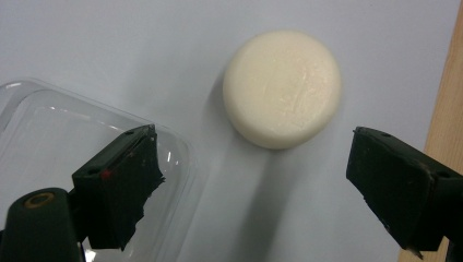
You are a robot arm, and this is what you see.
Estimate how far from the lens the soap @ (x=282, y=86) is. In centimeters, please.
12.6 cm from the camera.

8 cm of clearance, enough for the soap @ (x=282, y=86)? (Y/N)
Y

